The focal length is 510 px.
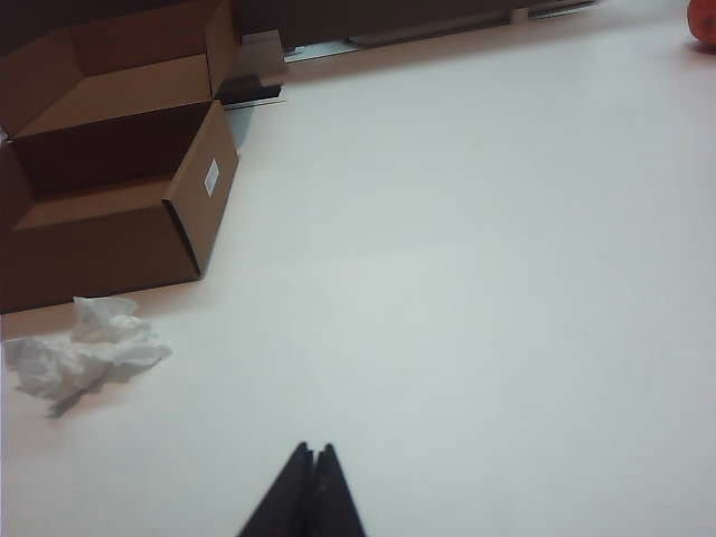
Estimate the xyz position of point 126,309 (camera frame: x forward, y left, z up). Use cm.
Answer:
(32.6, 15.2, -2.7)

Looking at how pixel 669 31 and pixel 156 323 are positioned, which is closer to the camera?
pixel 156 323

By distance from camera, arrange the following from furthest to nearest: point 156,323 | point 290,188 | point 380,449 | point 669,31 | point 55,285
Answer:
point 669,31 > point 290,188 > point 55,285 > point 156,323 > point 380,449

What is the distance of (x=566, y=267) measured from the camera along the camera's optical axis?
299 millimetres

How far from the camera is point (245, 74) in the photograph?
2.270 ft

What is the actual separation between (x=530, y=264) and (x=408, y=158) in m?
0.174

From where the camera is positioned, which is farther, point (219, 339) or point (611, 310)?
point (219, 339)

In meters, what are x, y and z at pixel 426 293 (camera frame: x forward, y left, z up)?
(0.302, -0.037, -0.016)

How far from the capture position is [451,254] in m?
0.327

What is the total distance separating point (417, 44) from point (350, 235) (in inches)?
17.42

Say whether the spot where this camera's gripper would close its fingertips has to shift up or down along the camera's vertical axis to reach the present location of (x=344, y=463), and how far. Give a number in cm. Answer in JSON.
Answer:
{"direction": "down", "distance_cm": 4.9}

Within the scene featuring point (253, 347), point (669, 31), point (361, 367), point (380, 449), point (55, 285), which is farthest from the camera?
point (669, 31)

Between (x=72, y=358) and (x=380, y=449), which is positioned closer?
(x=380, y=449)

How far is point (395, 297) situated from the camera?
30.4 centimetres

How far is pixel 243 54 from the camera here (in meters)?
0.677

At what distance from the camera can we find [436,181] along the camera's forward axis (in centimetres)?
40.1

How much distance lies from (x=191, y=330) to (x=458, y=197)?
0.208m

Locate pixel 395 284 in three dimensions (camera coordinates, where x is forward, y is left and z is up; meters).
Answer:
(0.313, -0.019, -0.011)

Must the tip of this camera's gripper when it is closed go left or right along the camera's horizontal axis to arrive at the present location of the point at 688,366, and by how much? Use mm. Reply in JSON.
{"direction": "right", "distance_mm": 157}

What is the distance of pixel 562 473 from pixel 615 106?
0.360 metres

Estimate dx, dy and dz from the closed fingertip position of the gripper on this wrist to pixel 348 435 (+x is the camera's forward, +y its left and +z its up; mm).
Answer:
(139, -2, -41)

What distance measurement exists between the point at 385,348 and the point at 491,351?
0.055m

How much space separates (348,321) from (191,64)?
423 millimetres

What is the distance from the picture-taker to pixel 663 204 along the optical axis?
1.086 ft

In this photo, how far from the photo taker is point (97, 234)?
0.323m

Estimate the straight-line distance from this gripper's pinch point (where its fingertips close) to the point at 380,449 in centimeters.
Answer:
13.9

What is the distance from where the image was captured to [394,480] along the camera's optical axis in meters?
0.214
